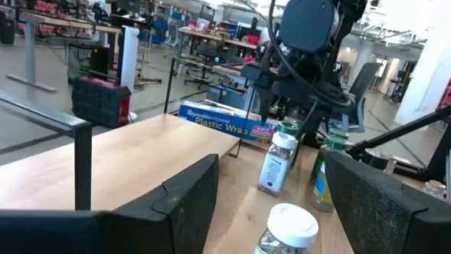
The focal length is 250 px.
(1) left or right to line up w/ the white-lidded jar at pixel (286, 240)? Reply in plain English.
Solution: Right, as far as I can tell.
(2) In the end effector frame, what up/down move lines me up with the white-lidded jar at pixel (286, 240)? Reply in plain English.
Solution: About 4.4in down.
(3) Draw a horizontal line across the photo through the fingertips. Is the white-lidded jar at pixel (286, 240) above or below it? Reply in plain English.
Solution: In the photo, the white-lidded jar at pixel (286, 240) is below the fingertips.
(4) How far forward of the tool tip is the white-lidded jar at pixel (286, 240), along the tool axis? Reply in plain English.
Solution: 2.6in along the approach axis.
